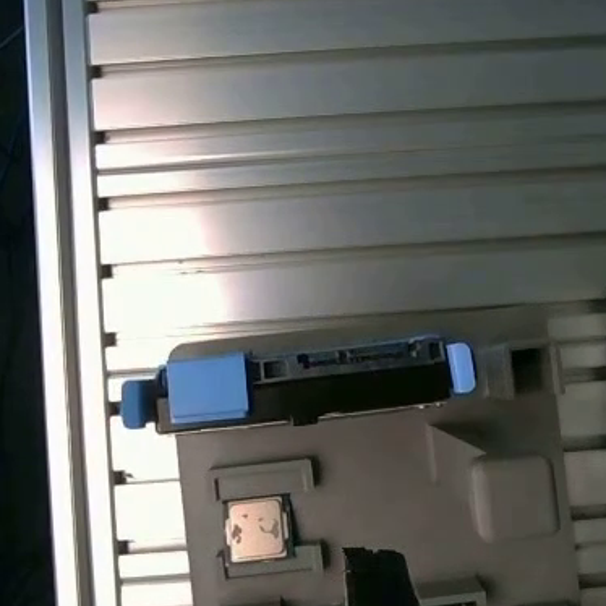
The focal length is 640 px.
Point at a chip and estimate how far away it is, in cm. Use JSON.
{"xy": [253, 529], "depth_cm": 35.2}
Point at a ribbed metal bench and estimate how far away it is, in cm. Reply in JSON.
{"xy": [379, 128], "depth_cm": 38.0}
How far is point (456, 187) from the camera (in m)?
0.379
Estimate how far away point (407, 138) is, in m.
0.380
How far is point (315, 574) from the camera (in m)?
0.358
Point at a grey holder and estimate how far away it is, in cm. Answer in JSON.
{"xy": [379, 456], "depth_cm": 36.4}
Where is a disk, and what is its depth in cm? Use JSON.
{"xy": [331, 383], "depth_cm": 21.7}
